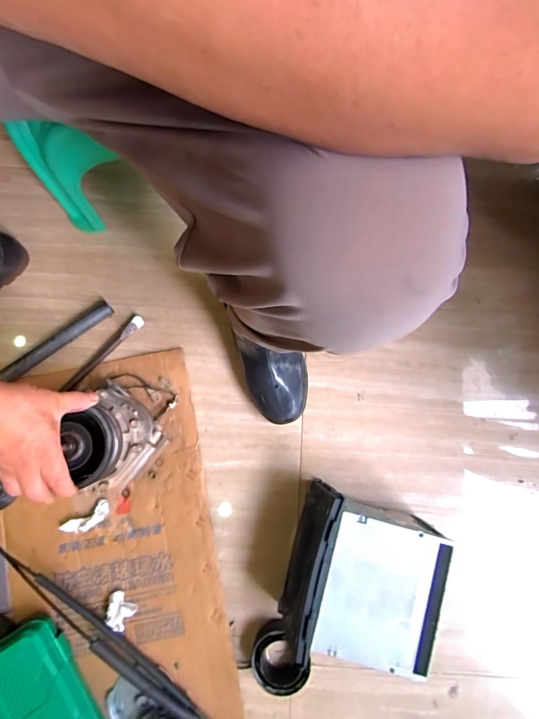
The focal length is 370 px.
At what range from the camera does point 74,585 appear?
1.888 feet

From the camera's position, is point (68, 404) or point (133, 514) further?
point (133, 514)

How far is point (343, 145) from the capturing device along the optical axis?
0.133m

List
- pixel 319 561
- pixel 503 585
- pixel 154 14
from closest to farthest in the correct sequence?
pixel 154 14, pixel 319 561, pixel 503 585

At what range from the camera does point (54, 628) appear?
21.91 inches

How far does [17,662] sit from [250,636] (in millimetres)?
324

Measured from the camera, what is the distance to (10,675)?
0.501m

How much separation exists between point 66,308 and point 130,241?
0.165 metres

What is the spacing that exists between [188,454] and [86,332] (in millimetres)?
275

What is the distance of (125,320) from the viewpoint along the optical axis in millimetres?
641

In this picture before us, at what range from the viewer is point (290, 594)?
0.529 meters

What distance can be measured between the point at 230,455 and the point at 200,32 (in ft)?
1.886

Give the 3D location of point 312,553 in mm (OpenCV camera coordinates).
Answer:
(58, 261, 494)

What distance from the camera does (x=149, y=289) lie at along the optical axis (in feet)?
2.129

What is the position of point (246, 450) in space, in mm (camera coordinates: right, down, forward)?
(-38, 152, 615)

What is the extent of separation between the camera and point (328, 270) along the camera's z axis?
6.12 inches

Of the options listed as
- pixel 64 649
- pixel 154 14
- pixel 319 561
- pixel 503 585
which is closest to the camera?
pixel 154 14

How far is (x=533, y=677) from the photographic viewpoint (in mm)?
814

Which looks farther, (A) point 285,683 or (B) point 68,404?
(A) point 285,683

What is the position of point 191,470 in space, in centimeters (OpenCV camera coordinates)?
(-12.7, 18.0, 59.8)

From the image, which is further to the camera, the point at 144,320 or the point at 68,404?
the point at 144,320

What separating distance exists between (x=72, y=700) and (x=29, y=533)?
0.236m

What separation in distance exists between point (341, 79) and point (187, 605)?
67.1 centimetres
